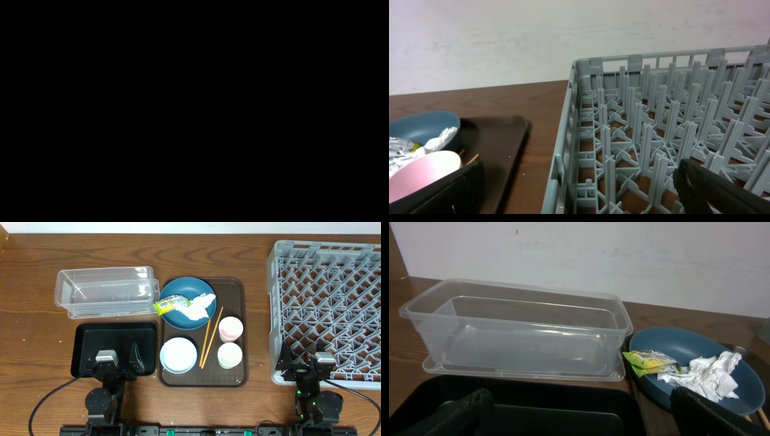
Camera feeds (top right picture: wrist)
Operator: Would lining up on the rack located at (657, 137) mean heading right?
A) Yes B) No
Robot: A)
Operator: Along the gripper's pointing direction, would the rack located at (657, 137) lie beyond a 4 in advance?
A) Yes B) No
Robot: A)
